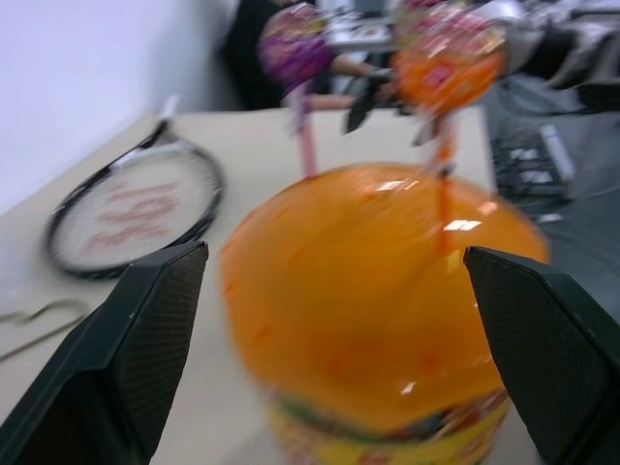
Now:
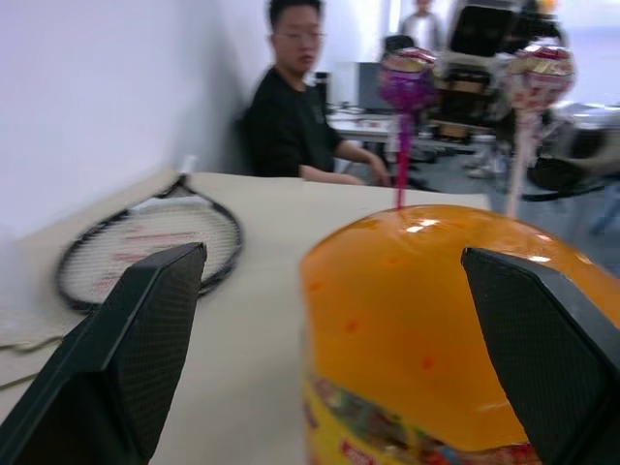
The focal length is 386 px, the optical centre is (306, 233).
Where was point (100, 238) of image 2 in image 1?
[85, 200]
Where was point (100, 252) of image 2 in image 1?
[86, 214]
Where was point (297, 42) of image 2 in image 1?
out of view
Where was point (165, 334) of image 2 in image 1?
on the gripper
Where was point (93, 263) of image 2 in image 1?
[80, 226]
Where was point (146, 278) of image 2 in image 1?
on the gripper
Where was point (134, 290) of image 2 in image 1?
on the gripper
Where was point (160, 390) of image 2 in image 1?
on the gripper
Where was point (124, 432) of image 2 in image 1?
on the gripper
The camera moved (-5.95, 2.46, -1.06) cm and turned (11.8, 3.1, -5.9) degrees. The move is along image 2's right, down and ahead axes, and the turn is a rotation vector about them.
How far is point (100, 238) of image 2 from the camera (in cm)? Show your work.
In image 1: (85, 200)
Lens distortion: small
With the camera's turn undone = (85, 200) rotated by (-11.8, -3.1, 5.9) degrees = (58, 255)
Parallax in x = 58 - 100 = -42 px
Pixels from centre = 58 - 306 = -248 px
Depth = (focal length · move right - pixels from centre · move ahead) / parallax = (386 · (-5.95) - (-248) · (-1.06)) / (-42) = (-2296.7 - 262.88) / (-42) = -2559.58 / (-42) = 60.9 cm
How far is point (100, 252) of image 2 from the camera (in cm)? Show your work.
In image 1: (86, 214)
Lens distortion: small
With the camera's turn undone = (86, 214) rotated by (-11.8, -3.1, 5.9) degrees = (55, 270)
Parallax in x = 55 - 100 = -45 px
Pixels from centre = 55 - 306 = -251 px
Depth = (focal length · move right - pixels from centre · move ahead) / parallax = (386 · (-5.95) - (-251) · (-1.06)) / (-45) = (-2296.7 - 266.06) / (-45) = -2562.76 / (-45) = 57.0 cm
